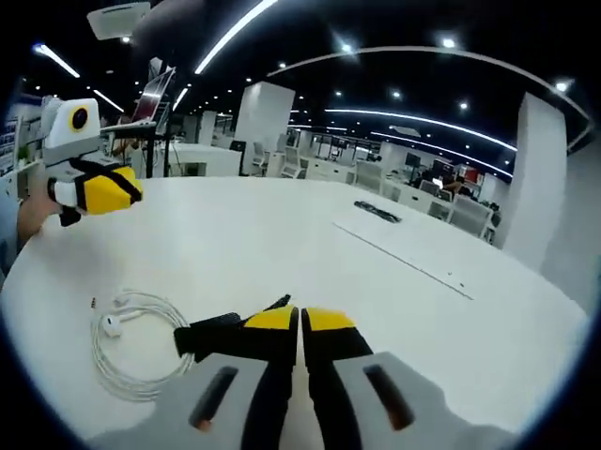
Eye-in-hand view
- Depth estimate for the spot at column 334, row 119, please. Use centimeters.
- around 512.1 cm
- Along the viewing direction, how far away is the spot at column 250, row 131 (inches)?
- around 166.2 in
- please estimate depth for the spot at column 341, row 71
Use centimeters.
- around 305.8 cm
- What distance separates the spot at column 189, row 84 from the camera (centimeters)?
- around 389.1 cm
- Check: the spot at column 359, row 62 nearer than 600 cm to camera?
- yes
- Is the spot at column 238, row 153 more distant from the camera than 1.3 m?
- yes
